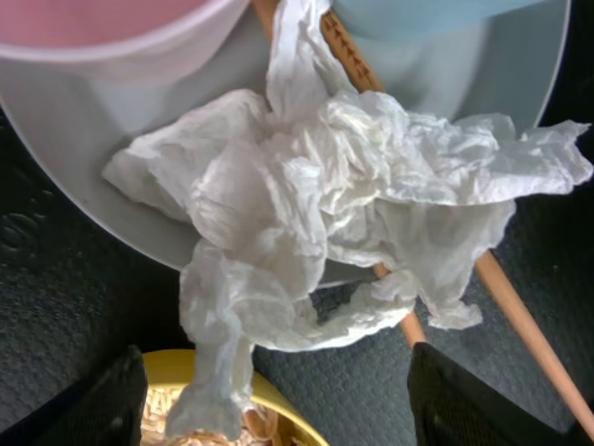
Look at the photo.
The yellow bowl @ (168, 363), as compared with the plate @ (479, 69), is found further to the left in the image.
The vertical direction in the picture that takes the plate @ (479, 69) to the yellow bowl @ (168, 363) is down.
